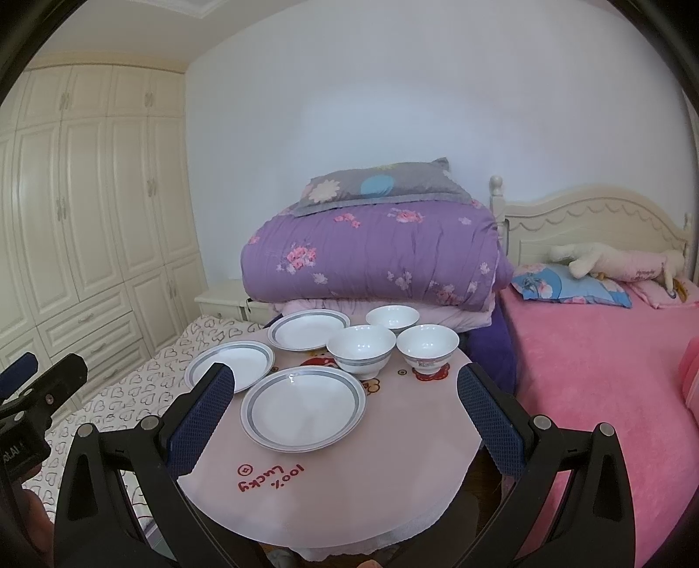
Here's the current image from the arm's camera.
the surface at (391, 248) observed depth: 0.813 metres.
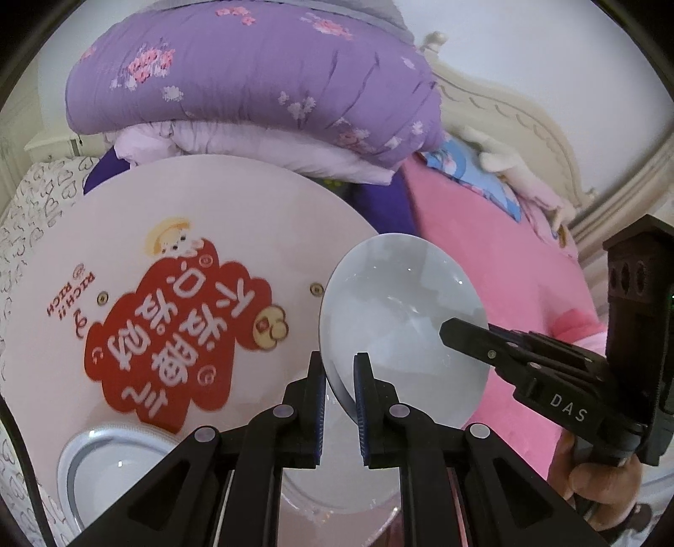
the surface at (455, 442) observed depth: 0.067 metres.
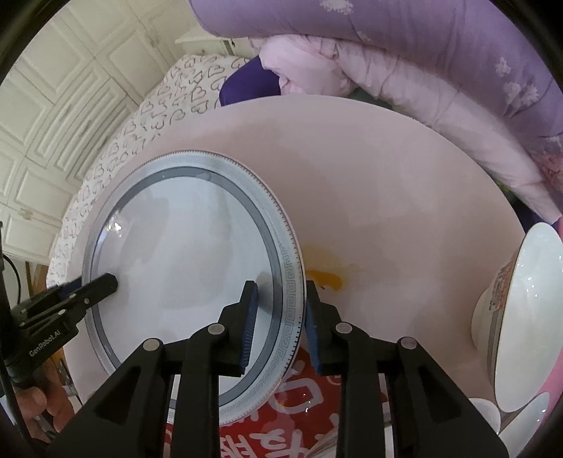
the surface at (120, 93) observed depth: 0.982 metres.
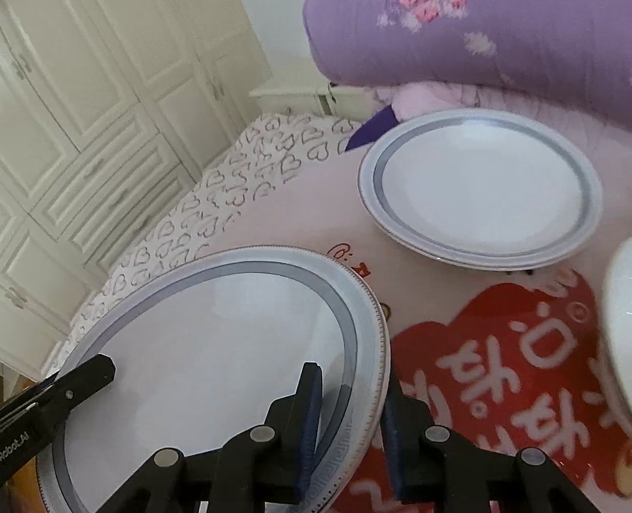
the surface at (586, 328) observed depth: 0.143 metres.
